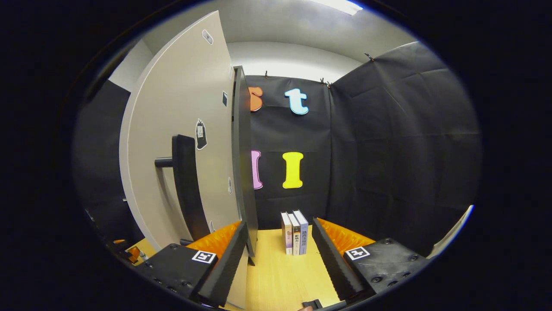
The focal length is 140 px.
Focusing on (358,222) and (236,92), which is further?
(358,222)

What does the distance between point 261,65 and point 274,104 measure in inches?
20.90

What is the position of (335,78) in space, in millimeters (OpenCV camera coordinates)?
(641, -993, 1185)

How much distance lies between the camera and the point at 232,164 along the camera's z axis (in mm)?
403

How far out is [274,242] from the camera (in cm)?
67.3

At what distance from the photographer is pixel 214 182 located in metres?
0.250

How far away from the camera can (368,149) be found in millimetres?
795

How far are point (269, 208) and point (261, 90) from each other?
1088mm

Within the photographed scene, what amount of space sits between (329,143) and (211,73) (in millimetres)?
1103

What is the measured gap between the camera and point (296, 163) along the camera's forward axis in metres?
1.085

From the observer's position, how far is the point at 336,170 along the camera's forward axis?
3.588ft

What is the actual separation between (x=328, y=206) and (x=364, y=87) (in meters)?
1.146

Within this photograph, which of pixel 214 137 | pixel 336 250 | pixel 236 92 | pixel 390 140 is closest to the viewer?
pixel 336 250

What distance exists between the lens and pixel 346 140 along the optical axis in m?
0.992

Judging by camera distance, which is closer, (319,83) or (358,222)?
(358,222)

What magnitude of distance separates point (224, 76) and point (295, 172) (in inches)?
36.12

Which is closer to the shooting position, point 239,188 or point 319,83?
point 239,188

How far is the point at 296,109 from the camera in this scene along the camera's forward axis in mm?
1072

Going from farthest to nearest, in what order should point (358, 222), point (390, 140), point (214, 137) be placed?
point (358, 222), point (390, 140), point (214, 137)

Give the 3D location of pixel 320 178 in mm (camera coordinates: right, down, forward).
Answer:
(364, 184, 1127)

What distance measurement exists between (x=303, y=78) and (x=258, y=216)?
57.85 inches

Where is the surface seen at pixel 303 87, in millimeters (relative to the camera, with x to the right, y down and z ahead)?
(238, -732, 1098)

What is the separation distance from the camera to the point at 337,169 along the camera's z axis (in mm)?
1081
